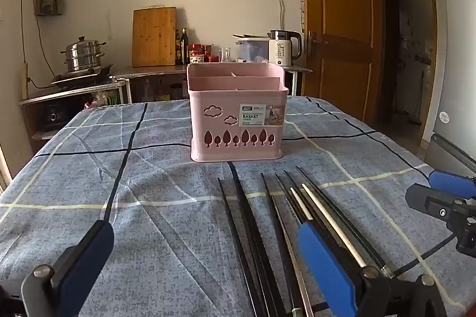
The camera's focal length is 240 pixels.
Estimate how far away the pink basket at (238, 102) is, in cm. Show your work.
Real size: about 13.7 cm
Opposite edges: (191, 113), (285, 109)
Size in the image = sqrt((285 - 191)^2 + (113 - 109)^2) = 94 px
Distance = focal length * real size / size in the image = 240 * 13.7 / 94 = 35.0 cm
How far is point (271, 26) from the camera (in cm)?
156.0
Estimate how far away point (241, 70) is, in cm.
38.6
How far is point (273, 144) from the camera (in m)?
0.36
